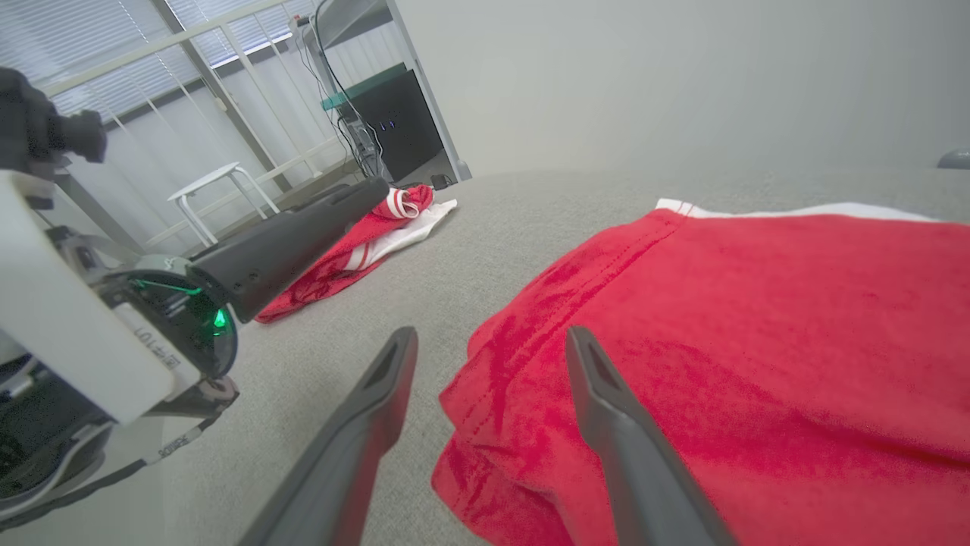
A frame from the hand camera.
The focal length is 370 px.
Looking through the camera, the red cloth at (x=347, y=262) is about 37 cm away.
